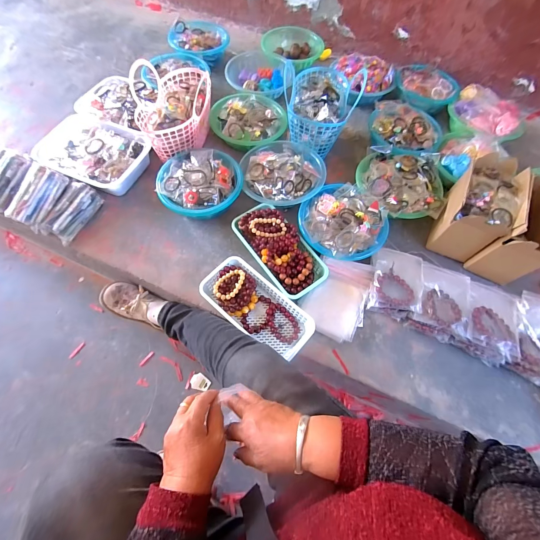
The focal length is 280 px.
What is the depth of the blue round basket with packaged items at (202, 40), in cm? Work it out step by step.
Opposite edges: (171, 25), (225, 51)
Real size ≈ 23.0 cm
Apparent size = √((225 - 171)² + (51 - 25)²) = 60 px
Distance from the camera = focal length · real size / apparent size = 280 · 23.0 / 60 = 107.3 cm
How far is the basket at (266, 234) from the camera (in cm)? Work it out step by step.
Opposite edges: (248, 211), (311, 291)
Real size ≈ 25.7 cm
Apparent size = √((311 - 248)² + (291 - 211)²) = 102 px
Distance from the camera = focal length · real size / apparent size = 280 · 25.7 / 102 = 70.5 cm
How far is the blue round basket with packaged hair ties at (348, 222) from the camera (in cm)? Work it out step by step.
Opposite edges: (298, 222), (389, 222)
Real size ≈ 23.7 cm
Apparent size = 389 - 298 = 91 px
Distance from the camera = focal length · real size / apparent size = 280 · 23.7 / 91 = 72.9 cm
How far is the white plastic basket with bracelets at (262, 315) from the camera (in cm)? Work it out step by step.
Opposite edges: (213, 270), (302, 346)
Real size ≈ 27.6 cm
Apparent size = √((302 - 213)² + (346 - 270)²) = 117 px
Distance from the camera = focal length · real size / apparent size = 280 · 27.6 / 117 = 66.1 cm
